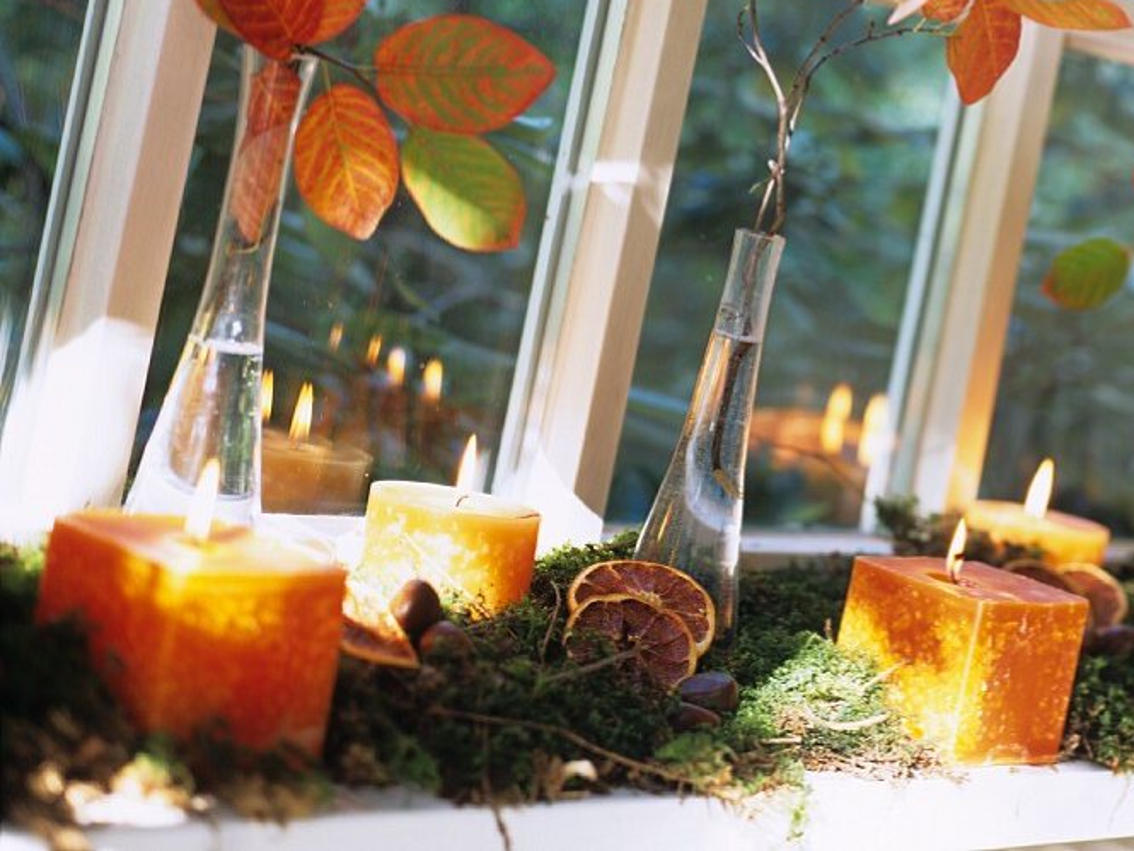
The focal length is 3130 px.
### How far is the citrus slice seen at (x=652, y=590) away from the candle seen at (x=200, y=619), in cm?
It comes to 22.7 centimetres.

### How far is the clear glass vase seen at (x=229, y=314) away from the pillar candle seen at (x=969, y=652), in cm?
It comes to 30.8 centimetres.

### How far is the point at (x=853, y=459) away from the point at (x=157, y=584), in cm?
It comes to 49.4 centimetres.

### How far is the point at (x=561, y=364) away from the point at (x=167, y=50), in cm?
It comes to 23.8 centimetres.

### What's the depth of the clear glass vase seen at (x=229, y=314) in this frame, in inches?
The camera is 44.6 inches from the clear glass vase seen at (x=229, y=314).

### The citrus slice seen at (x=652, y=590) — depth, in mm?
It's roughly 1207 millimetres from the lens.

